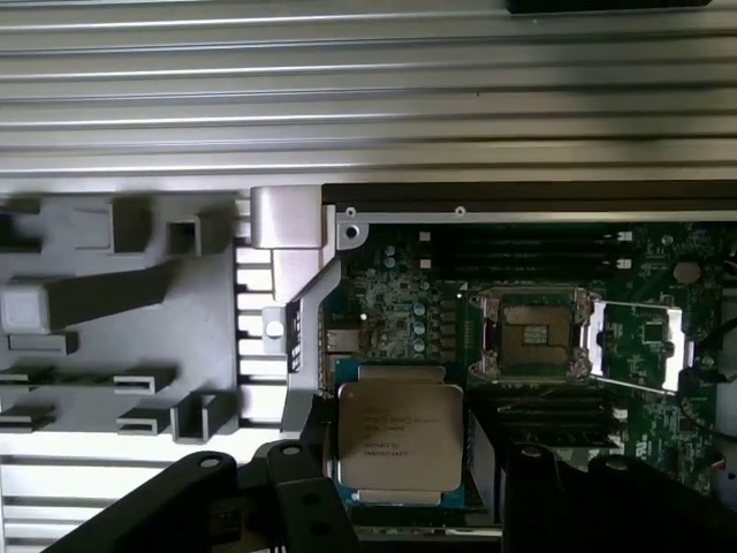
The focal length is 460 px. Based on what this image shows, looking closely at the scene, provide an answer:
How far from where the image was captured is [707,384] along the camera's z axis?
35.4 centimetres

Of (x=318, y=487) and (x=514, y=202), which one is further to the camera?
(x=514, y=202)

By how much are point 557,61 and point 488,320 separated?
0.218 metres

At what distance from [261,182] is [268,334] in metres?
0.184

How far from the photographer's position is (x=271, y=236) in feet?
0.698

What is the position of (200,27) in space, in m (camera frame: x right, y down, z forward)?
(-0.137, -0.209, 0.368)

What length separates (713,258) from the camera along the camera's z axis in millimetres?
346

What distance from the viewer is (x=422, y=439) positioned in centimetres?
13.9

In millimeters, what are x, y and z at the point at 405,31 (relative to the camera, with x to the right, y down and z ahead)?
(31, -206, 370)

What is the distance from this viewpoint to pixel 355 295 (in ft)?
1.202

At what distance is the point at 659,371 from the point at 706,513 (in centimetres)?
32.8

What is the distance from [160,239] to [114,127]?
4.02 inches

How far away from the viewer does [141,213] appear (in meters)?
0.373

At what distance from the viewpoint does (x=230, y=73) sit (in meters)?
0.370

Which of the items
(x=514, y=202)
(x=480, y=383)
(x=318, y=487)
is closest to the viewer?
(x=318, y=487)

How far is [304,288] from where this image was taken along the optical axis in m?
0.222

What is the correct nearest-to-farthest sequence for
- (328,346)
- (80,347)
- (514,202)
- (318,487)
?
(318,487)
(514,202)
(328,346)
(80,347)

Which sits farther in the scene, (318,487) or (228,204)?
(228,204)

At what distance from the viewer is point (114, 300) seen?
1.028 feet

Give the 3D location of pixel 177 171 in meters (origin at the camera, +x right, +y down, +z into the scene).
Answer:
(-0.160, -0.093, 0.379)

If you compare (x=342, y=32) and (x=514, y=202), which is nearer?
(x=514, y=202)

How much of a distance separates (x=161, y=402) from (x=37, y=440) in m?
0.130

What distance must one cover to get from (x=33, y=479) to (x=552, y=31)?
23.62 inches
